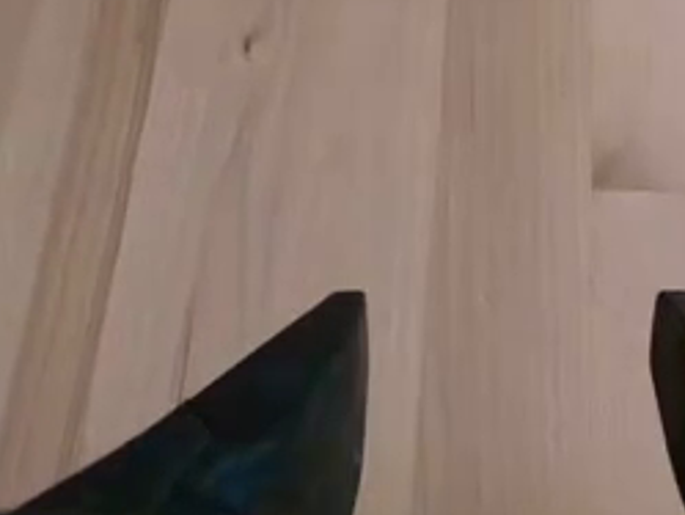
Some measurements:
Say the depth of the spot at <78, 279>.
10.9 inches.

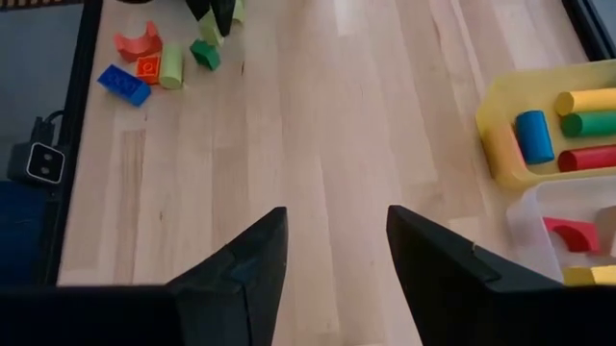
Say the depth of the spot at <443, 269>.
2.9 inches.

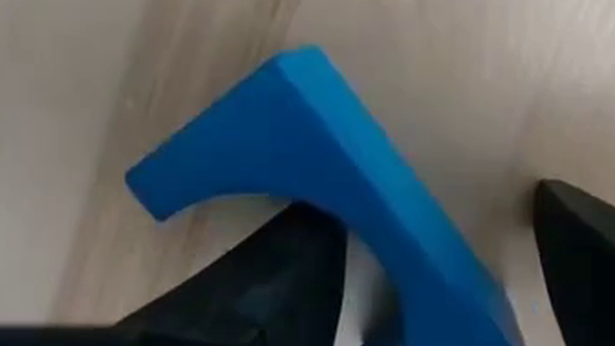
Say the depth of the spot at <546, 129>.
4.0 inches.

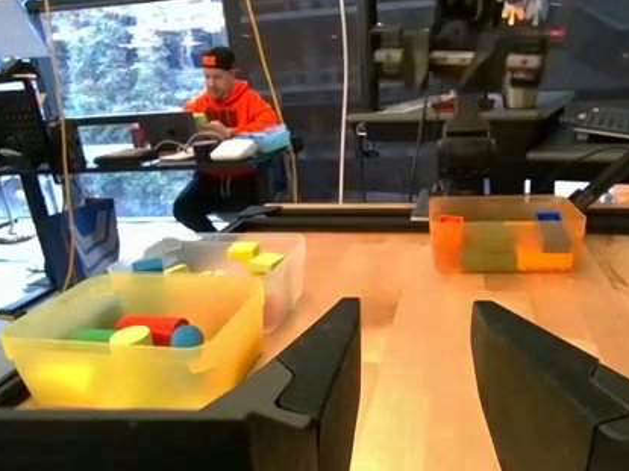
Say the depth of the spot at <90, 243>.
118.6 inches.

